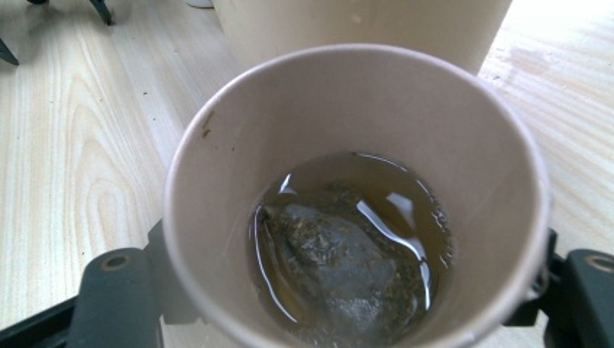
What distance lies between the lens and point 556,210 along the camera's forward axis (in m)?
0.134

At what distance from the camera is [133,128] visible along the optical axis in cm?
20.1

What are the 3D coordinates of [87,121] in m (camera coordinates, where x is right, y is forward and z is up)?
(-0.148, 0.211, 0.035)

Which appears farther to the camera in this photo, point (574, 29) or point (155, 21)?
point (155, 21)

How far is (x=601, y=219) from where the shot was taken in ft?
0.426

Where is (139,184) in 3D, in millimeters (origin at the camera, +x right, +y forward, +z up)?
(-92, 172, -6)

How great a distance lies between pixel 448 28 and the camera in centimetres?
11.3

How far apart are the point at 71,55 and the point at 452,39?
30.1 centimetres

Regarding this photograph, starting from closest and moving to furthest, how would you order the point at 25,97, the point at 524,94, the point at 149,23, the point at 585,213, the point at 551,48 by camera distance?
the point at 585,213, the point at 524,94, the point at 551,48, the point at 25,97, the point at 149,23

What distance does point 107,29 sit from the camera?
28.8 centimetres

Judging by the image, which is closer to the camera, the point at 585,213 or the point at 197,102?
the point at 585,213

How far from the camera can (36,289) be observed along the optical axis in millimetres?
143

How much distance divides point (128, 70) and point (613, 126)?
12.18 inches

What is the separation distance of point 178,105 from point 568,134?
0.225 m

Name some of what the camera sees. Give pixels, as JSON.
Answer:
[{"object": "paper cup", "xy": [355, 196]}, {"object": "teabag", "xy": [336, 267]}]

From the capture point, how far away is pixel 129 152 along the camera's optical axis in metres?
0.188

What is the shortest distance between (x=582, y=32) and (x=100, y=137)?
1.040 ft

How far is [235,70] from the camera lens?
224 millimetres
